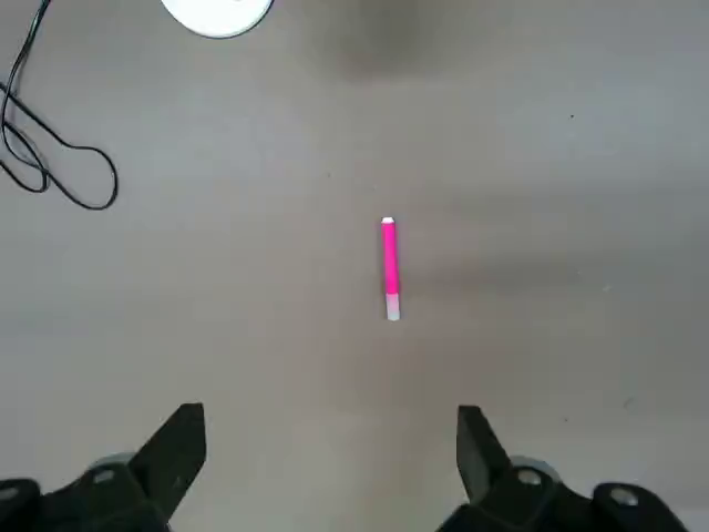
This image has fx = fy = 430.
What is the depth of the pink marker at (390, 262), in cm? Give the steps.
Actual size: about 13.4 cm
Opposite edges: (388, 217), (393, 320)
Apparent size = sqrt((393 - 388)^2 + (320 - 217)^2) = 103 px
Distance = focal length * actual size / apparent size = 430 * 13.4 / 103 = 55.9 cm
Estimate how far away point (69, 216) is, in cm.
54.4
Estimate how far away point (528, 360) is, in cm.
58.2
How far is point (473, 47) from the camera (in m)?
0.496
